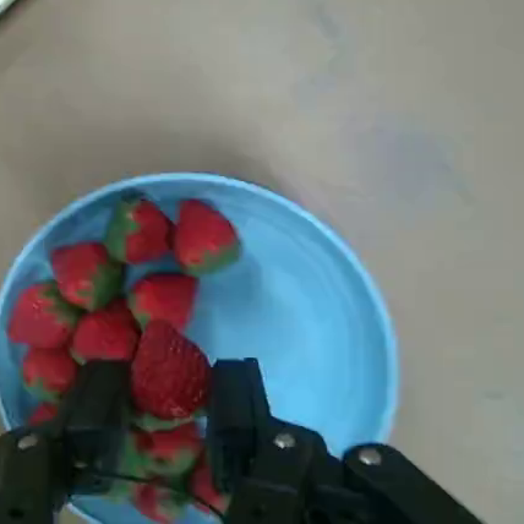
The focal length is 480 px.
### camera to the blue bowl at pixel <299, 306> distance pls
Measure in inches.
I'd estimate 9.4 in.

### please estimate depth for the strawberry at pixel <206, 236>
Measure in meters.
The depth is 0.211 m.

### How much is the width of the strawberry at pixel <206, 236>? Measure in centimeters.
roughly 2.8 cm

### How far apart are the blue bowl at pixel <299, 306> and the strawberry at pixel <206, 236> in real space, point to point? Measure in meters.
Approximately 0.065 m.

